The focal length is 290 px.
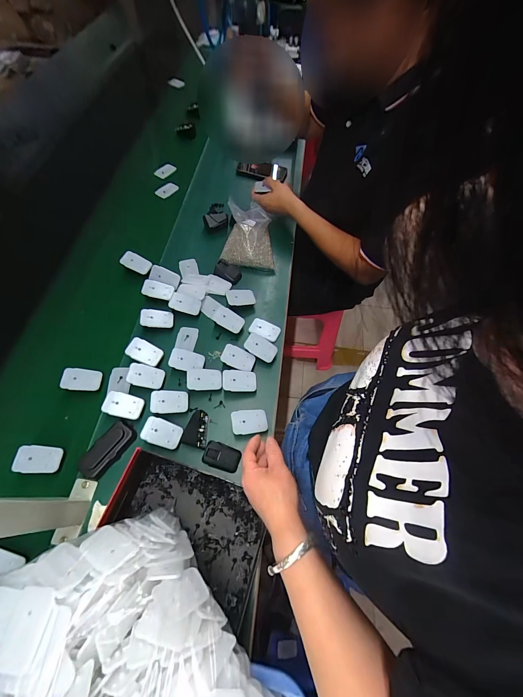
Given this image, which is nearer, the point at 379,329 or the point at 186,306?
the point at 186,306

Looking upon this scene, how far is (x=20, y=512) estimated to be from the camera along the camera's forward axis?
0.357 metres

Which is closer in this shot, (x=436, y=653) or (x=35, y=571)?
(x=436, y=653)

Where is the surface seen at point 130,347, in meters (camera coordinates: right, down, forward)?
(-0.275, -0.001, 0.605)

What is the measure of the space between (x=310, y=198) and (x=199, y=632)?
0.849m

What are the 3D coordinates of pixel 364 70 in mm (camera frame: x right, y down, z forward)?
(220, -592, 613)

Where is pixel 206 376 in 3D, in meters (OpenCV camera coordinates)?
(-0.113, 0.058, 0.593)

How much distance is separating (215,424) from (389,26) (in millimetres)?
832

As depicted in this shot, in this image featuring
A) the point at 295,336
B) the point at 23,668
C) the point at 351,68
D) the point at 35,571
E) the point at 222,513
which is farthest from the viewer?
the point at 295,336

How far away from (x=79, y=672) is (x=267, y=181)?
0.933m

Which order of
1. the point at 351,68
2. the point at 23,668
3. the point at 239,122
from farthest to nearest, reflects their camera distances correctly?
the point at 239,122, the point at 351,68, the point at 23,668

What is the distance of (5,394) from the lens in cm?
83.6

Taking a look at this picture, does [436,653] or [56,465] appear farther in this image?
[56,465]

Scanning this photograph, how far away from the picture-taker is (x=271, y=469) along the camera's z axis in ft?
1.213

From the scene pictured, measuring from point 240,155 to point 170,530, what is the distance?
1.260 m

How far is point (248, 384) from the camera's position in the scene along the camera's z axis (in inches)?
23.23

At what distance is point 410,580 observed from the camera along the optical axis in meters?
0.185

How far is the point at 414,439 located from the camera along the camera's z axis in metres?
0.227

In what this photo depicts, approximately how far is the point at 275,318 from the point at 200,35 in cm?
139.4

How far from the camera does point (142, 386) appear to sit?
58.4 centimetres

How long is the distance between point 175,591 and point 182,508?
15.8 centimetres

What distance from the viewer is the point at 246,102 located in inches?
26.73

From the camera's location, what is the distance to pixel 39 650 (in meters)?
0.301
